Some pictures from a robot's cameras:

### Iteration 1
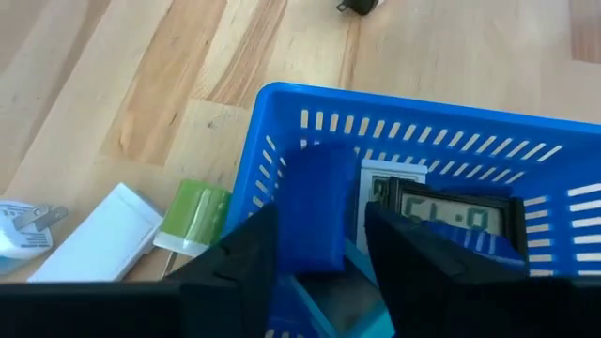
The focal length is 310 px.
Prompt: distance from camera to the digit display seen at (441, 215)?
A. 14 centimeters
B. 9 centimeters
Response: A

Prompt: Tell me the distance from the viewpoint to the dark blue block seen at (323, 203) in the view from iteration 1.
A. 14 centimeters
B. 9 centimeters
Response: A


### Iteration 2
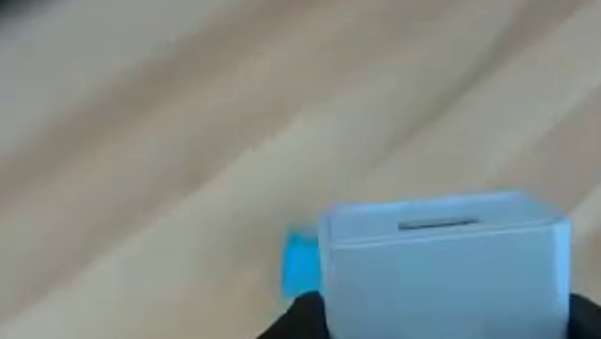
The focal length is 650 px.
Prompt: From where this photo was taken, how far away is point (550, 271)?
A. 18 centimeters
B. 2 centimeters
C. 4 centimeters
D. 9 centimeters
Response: D


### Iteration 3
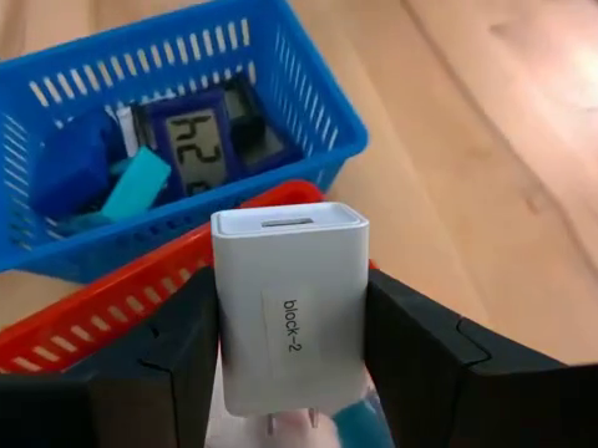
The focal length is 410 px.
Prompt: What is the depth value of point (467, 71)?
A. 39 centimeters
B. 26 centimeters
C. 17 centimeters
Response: B

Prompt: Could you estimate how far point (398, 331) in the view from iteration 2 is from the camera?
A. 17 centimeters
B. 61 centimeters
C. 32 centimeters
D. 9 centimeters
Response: D

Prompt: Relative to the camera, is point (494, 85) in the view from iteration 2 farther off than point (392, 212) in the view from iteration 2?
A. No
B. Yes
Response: B

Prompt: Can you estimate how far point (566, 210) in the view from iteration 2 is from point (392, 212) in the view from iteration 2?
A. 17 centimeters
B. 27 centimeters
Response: B

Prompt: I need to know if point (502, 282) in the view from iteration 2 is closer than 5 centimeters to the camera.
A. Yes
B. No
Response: B

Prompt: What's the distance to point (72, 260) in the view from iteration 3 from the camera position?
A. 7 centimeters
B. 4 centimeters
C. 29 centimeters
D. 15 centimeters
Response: D

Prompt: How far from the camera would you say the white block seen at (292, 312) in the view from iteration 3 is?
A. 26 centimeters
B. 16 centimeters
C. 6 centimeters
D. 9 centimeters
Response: D

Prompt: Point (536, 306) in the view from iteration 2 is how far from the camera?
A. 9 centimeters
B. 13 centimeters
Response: A

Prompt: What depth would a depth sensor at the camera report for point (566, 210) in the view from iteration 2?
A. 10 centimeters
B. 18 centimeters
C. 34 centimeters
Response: C

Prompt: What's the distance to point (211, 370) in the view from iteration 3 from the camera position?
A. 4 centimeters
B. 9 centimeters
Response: B

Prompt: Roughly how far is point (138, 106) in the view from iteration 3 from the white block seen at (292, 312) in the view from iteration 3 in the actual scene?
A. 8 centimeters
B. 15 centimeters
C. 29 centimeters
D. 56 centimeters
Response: B

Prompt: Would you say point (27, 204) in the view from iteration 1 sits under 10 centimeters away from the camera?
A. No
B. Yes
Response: A

